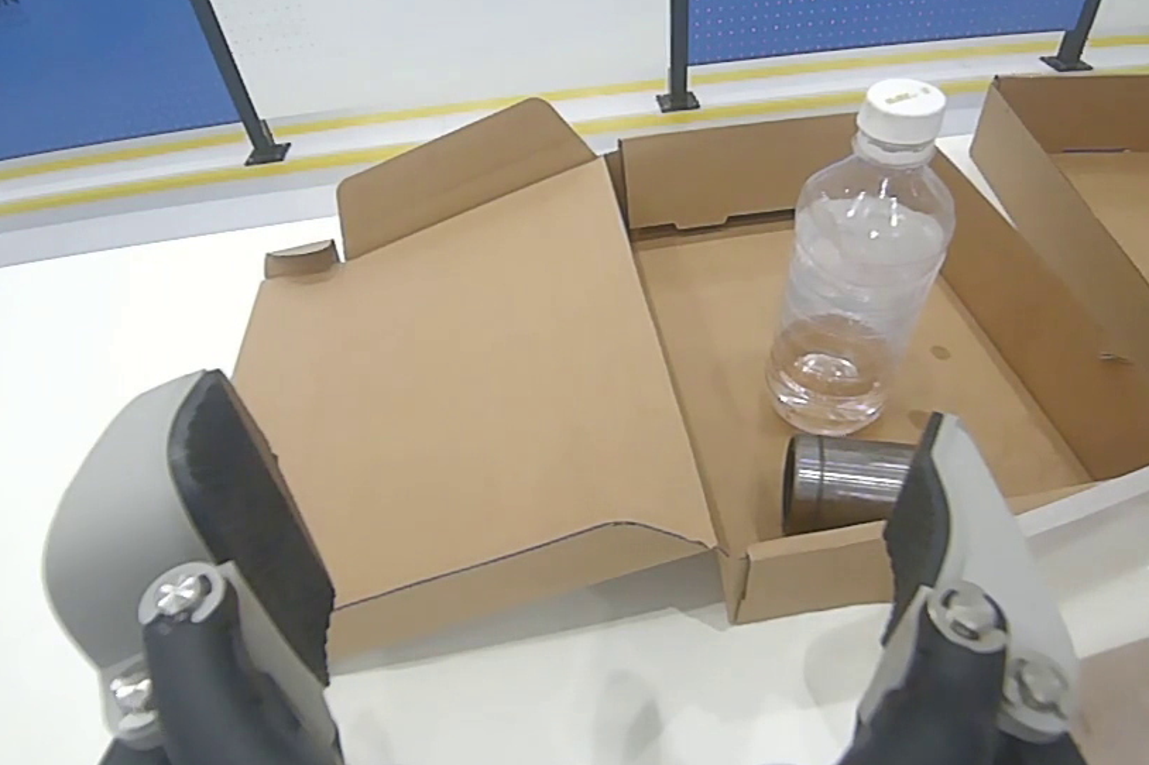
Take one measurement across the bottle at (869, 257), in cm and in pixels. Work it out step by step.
Actual size: about 6.1 cm
Edge pixels: (793, 245), (941, 270)
Size in the image = sqrt((941 - 793)^2 + (270 - 245)^2) = 150 px
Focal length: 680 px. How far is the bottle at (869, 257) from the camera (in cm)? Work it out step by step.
Distance = focal length * actual size / size in the image = 680 * 6.1 / 150 = 27.7 cm
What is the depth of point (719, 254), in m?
0.480
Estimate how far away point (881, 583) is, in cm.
29.0
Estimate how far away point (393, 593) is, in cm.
25.4
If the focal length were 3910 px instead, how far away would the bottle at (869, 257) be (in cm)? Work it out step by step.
Distance = focal length * actual size / size in the image = 3910 * 6.1 / 150 = 159.0 cm
